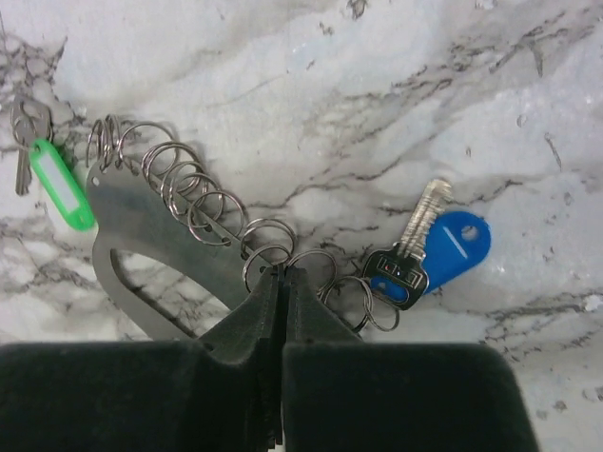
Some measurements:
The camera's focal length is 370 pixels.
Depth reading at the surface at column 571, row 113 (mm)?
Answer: 118
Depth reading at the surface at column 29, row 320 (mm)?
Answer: 222
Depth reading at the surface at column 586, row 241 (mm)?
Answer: 126
